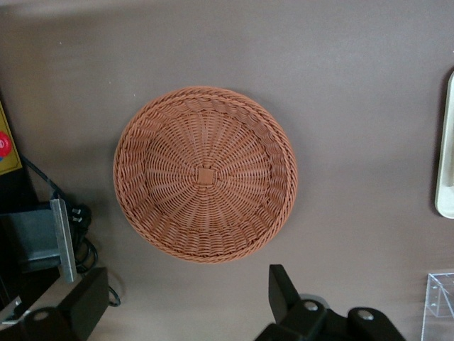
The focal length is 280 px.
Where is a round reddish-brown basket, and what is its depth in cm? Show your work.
Pixel: (206, 177)
Opposite edges: (113, 174), (296, 174)
Apparent span = 296 - 113 = 183 px
Real span ≈ 28.9 cm
Distance = focal length · real span / apparent span = 280 · 28.9 / 183 = 44.2 cm
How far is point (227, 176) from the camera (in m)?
0.48
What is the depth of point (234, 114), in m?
0.43
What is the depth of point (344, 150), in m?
0.47
